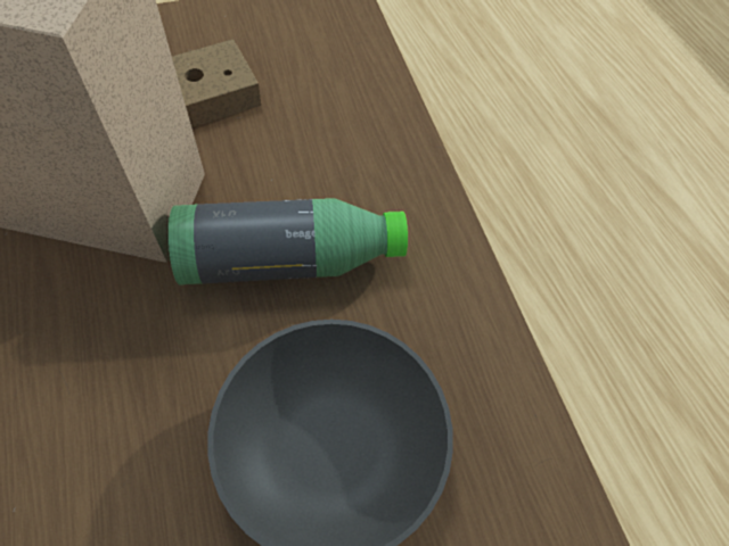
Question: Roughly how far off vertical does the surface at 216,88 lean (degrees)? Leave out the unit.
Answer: 89

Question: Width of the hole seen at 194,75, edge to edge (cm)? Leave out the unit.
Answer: 1.5

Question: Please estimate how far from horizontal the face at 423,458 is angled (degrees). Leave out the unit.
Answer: 49

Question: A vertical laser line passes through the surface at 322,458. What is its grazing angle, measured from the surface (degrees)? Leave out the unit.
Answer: 90

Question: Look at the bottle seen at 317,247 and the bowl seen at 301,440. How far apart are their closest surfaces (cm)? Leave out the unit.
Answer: 3.9

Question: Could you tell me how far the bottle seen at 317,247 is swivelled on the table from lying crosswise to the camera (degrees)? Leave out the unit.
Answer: 5

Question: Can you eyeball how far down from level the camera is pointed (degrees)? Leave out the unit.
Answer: 61

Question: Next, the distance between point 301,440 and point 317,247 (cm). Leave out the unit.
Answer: 11.7

